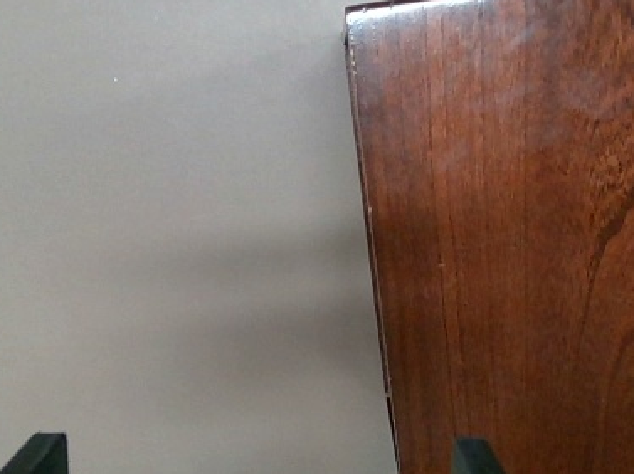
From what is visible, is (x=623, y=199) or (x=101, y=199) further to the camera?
(x=101, y=199)

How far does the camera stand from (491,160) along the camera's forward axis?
14.31 inches

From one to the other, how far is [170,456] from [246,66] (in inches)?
15.10

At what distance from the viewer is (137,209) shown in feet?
1.935

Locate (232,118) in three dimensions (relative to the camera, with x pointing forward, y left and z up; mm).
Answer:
(569, 74, 105)

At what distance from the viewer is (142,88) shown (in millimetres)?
564

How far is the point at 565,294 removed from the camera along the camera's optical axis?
1.252ft

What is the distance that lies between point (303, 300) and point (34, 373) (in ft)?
0.894

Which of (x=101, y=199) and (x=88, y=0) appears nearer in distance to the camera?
(x=88, y=0)

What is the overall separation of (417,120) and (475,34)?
0.055 metres

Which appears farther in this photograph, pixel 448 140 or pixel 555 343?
pixel 555 343

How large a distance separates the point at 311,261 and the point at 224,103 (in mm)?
162

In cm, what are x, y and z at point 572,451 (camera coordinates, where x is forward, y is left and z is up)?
(40.6, -15.6, -13.1)

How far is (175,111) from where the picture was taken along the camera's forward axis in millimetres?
568

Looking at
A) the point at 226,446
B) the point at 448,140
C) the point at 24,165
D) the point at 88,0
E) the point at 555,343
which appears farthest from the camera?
the point at 226,446

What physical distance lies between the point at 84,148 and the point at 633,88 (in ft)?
1.449

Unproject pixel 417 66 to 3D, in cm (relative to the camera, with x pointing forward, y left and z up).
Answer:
(35.3, -5.5, 9.3)

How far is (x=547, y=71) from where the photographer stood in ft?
1.155

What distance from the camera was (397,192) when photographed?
1.210 ft

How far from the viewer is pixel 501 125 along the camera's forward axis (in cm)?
35.9

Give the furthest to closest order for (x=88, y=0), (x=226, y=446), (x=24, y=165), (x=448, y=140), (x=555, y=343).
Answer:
1. (x=226, y=446)
2. (x=24, y=165)
3. (x=88, y=0)
4. (x=555, y=343)
5. (x=448, y=140)

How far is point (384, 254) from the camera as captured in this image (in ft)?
1.239

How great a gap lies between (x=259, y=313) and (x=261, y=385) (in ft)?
0.239
